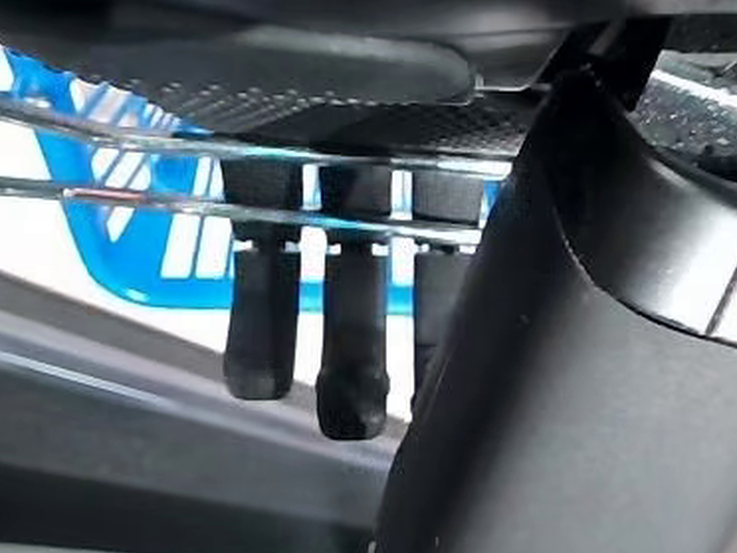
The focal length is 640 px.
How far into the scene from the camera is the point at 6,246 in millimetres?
700

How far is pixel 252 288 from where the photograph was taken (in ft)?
0.532

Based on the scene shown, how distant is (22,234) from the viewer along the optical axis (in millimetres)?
698

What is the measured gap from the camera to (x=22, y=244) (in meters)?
0.704

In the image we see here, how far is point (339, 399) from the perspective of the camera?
0.559ft

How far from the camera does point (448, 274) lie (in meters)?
0.165

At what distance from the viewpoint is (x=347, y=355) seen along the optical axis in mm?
172
